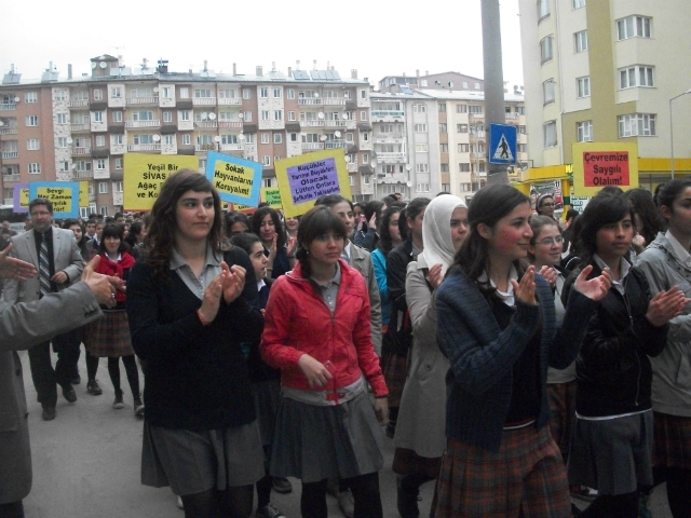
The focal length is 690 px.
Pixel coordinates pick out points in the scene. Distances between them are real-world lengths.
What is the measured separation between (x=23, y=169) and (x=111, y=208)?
977 cm

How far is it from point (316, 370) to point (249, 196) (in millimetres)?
5740

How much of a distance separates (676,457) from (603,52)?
3677cm

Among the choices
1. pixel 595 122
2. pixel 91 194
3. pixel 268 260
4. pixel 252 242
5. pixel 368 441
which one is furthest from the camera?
pixel 91 194

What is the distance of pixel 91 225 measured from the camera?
51.9 ft

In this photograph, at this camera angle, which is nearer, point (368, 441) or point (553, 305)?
point (553, 305)

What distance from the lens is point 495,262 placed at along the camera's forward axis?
9.86 ft

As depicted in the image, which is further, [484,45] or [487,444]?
[484,45]

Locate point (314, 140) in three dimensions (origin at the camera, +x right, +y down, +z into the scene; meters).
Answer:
(-3.55, -13.62, 79.62)

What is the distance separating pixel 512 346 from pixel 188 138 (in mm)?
77025

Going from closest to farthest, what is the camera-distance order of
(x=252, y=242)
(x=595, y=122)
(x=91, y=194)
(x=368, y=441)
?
(x=368, y=441) → (x=252, y=242) → (x=595, y=122) → (x=91, y=194)

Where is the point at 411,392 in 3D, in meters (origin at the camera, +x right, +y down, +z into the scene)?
(0.41, 0.82, 4.25)

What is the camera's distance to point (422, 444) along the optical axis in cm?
415

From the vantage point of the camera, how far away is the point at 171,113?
75.1 m

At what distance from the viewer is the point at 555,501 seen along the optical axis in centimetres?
290

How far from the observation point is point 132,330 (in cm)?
325

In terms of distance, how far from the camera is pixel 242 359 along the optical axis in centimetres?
341

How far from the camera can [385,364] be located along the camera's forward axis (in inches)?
213

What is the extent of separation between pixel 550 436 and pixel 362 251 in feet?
8.43

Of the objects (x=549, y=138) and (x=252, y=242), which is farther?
(x=549, y=138)

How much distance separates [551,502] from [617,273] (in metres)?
1.28

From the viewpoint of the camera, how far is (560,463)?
9.74 feet

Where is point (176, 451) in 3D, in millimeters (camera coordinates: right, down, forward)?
(-790, 902, 3232)
